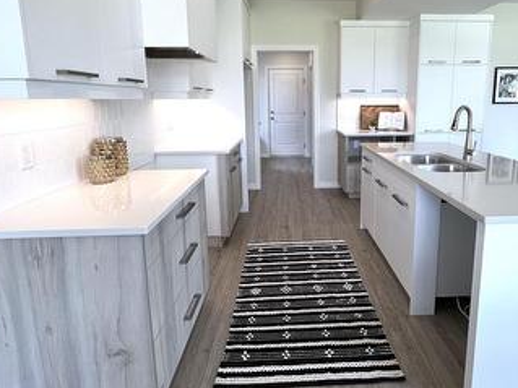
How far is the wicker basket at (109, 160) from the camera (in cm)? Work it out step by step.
Endpoints: (105, 136), (105, 184)
Physical span ≈ 26.4 cm
Span in the image = 184 - 136 = 48 px
Focal length ≈ 350 px
Distance from the camera = focal length × physical span / span in the image = 350 × 26.4 / 48 = 192.5 cm
